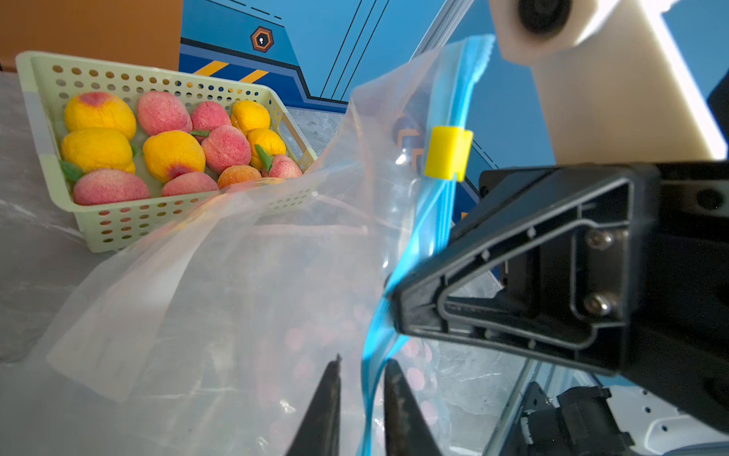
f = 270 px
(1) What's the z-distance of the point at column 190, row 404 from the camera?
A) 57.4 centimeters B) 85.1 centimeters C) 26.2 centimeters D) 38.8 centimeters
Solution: C
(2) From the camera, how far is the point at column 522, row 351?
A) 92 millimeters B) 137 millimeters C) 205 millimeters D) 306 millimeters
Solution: A
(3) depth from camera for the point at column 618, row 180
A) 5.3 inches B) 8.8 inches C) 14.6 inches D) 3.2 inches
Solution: D
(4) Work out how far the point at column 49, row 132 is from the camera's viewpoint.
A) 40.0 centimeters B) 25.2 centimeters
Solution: B
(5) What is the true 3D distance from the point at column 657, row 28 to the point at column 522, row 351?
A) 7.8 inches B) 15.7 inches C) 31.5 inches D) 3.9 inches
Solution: D
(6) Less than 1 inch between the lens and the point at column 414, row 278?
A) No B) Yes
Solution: A
